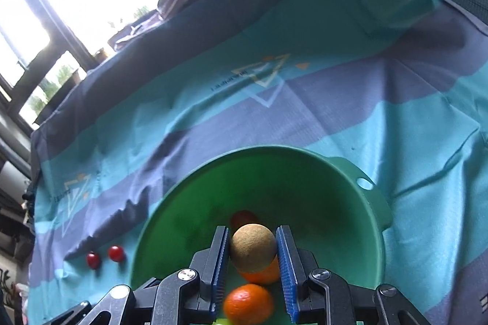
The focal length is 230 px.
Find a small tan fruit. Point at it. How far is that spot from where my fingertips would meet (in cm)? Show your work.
Where the fingertips would meet: pixel (255, 236), depth ≈ 12.9 cm
Small tan fruit: pixel (253, 244), depth ≈ 10.7 cm
Forward = object depth - fingertip depth = 10.7 - 12.9 = -2.2 cm
Right of the fingertips ≈ -0.1 cm
Down from the fingertips ≈ -0.2 cm
Total distance = √(forward² + right² + down²) = √((-2.2)² + (-0.1)² + (-0.2)²) = 2.2 cm
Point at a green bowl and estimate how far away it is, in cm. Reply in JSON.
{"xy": [338, 219], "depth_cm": 17.6}
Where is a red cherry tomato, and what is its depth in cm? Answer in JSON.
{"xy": [115, 252], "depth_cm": 28.2}
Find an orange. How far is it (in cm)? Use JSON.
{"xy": [249, 306], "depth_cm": 15.5}
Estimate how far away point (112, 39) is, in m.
0.955
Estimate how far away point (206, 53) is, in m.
0.499
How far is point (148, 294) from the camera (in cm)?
6.9
